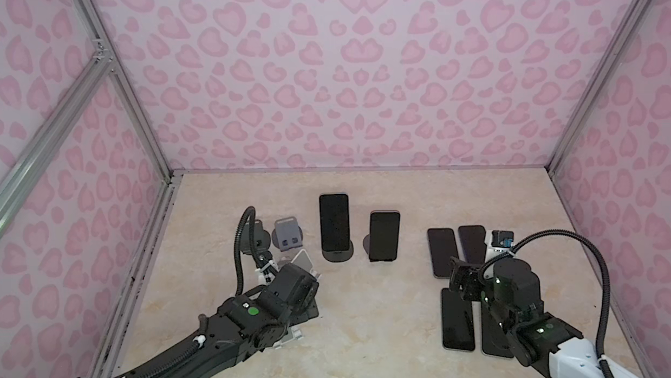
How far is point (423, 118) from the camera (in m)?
1.14
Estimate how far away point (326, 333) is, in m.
0.91
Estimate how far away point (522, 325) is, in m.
0.64
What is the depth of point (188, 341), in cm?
51.8
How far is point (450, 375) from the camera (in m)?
0.85
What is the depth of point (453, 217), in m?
1.12
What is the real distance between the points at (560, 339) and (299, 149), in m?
0.84
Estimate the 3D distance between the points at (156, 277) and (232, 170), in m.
0.40
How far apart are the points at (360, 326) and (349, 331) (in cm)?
3.0
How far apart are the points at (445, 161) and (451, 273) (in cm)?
52.3
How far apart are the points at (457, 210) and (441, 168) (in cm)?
16.7
